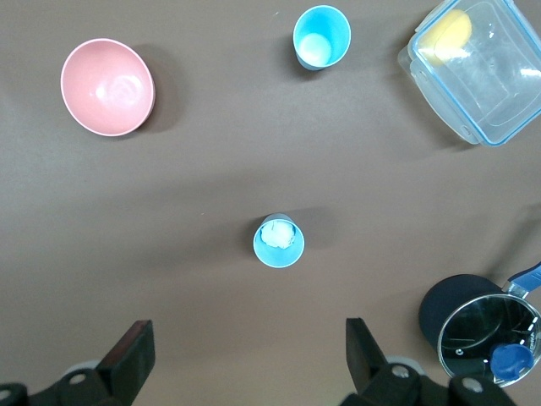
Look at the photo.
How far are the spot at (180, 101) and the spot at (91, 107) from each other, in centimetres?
13.6 centimetres
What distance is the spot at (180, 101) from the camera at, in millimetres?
529 millimetres
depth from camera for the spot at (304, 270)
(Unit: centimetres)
59.2 centimetres
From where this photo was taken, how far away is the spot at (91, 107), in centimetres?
50.6 centimetres
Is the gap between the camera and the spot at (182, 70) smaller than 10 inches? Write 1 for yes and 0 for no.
0
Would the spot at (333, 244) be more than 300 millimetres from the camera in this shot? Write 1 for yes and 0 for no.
1
